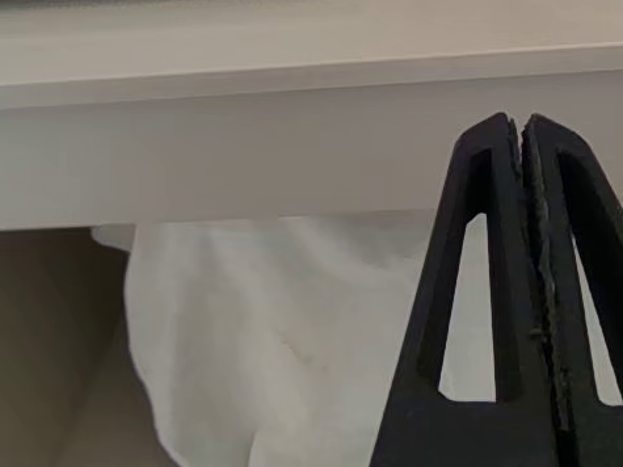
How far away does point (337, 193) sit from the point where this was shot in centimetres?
about 47.0 centimetres
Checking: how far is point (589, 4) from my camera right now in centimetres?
about 40.6 centimetres
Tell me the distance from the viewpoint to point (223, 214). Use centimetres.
about 49.6 centimetres
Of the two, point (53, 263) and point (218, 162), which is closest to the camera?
point (218, 162)
